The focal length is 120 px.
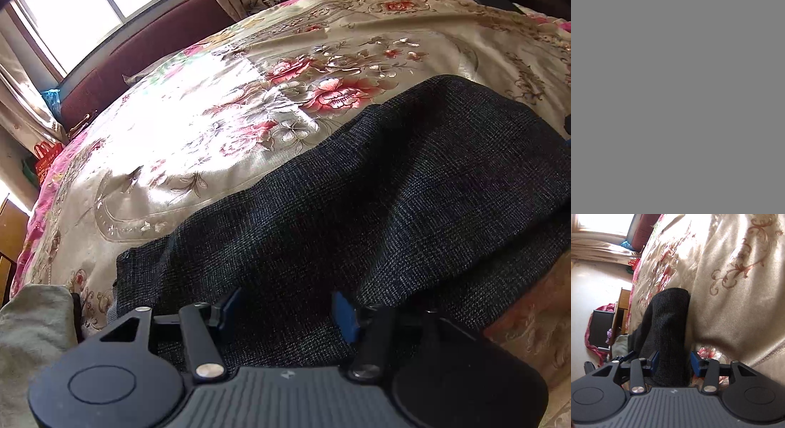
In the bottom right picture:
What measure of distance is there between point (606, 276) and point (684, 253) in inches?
101.15

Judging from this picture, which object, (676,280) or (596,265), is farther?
(596,265)

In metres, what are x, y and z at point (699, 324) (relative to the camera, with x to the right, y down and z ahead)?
(0.033, 0.005, 0.183)

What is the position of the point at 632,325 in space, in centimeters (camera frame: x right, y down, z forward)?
(-28.9, 2.6, 74.6)

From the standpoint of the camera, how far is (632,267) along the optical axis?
2382 millimetres

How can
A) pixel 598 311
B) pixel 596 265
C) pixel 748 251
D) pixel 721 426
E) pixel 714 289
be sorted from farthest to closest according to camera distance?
pixel 596 265, pixel 598 311, pixel 714 289, pixel 748 251, pixel 721 426

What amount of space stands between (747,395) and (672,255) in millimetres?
420

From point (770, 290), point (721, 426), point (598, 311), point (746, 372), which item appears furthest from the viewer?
point (598, 311)

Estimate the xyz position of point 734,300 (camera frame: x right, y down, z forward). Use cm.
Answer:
(6.9, -2.6, 13.7)

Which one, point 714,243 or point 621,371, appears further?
point 714,243

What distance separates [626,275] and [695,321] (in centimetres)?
275.1

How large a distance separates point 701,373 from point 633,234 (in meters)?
2.64

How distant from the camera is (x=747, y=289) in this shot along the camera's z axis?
0.397 feet

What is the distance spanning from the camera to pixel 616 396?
0.04 metres

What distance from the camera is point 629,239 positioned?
6.408 ft

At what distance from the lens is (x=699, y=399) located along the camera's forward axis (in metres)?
0.05

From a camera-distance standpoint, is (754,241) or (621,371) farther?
(754,241)

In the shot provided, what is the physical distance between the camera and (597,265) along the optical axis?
2.15 meters

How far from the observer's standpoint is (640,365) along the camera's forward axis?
8.2 cm

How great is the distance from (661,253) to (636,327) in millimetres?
400

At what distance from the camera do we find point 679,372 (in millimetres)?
148

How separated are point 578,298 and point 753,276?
258.1cm

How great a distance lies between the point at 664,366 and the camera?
0.490 feet
